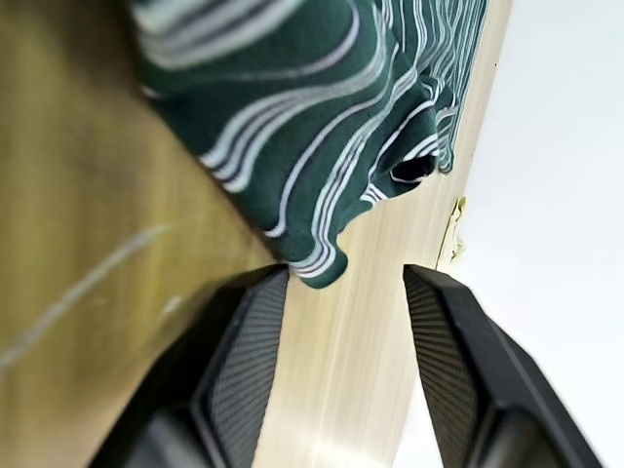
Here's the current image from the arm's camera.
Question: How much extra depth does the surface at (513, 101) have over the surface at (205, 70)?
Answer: 0.505 m.

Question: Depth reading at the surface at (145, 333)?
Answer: 0.072 m.

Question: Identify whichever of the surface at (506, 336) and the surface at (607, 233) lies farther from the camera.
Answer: The surface at (607, 233).

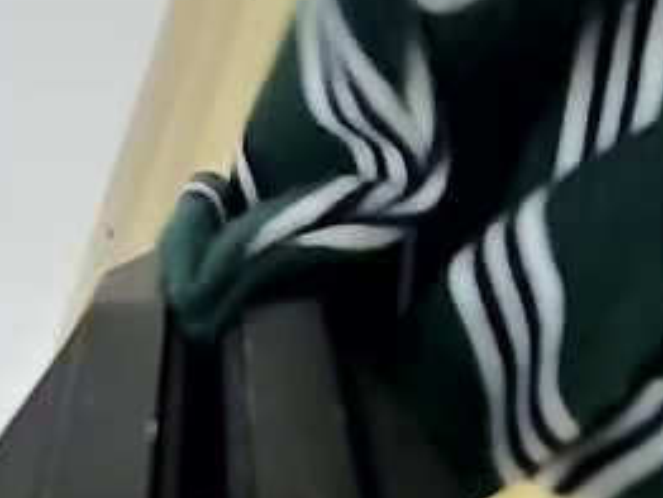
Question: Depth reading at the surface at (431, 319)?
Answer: 0.081 m.

